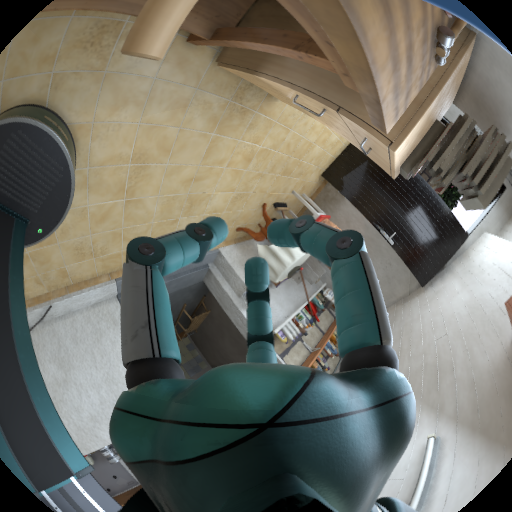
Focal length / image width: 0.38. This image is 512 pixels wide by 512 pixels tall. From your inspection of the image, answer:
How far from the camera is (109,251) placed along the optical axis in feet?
3.619

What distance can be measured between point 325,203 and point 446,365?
8.219 ft

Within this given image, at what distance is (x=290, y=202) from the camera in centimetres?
250.2

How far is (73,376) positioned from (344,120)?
2007mm

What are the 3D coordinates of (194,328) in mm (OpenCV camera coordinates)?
(-994, 1172, 2927)

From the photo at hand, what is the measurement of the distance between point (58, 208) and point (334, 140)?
7.996 ft

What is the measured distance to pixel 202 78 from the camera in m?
0.638

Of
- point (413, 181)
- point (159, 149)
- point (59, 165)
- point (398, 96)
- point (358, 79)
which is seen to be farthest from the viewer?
point (413, 181)

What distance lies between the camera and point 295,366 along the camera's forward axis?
0.033 metres

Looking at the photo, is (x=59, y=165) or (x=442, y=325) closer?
(x=59, y=165)

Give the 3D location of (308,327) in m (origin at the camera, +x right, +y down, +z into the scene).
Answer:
(0.607, 0.827, 2.117)

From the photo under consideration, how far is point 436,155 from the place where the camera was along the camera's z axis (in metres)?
0.438

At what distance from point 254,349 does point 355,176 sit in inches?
102.36

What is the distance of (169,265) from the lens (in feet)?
0.275

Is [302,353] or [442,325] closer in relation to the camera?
[442,325]

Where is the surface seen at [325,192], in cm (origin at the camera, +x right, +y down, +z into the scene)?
(101.8, -93.0, 265.6)

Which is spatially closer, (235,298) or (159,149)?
(159,149)

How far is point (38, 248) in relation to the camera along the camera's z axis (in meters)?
0.617

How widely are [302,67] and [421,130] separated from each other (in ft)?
1.368

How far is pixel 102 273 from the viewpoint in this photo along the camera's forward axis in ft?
3.894

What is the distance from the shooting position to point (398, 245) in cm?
194.2

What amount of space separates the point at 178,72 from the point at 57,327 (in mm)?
1827

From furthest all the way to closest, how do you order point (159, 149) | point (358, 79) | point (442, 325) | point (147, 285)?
point (442, 325)
point (159, 149)
point (358, 79)
point (147, 285)
